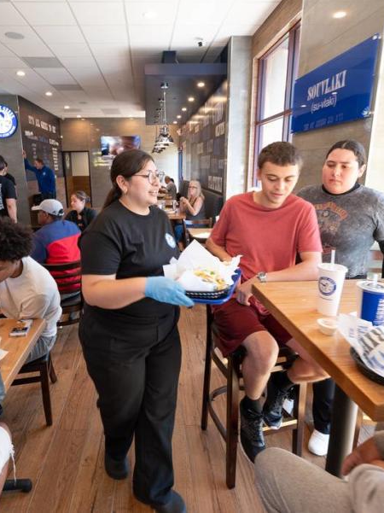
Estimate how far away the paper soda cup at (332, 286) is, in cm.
118.1
